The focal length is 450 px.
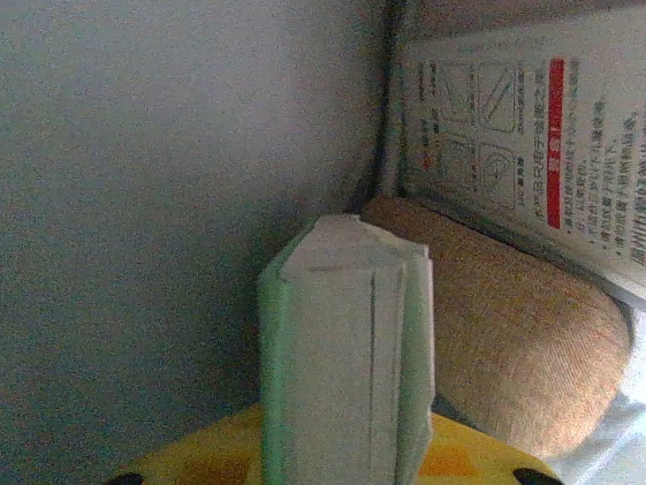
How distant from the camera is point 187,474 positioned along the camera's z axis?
0.065 metres

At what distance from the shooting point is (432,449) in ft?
0.231

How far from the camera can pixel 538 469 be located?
0.062m

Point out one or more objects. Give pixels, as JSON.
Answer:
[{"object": "red bar", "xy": [555, 110]}, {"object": "thick green-covered book", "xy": [344, 364]}]

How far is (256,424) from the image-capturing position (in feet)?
0.255
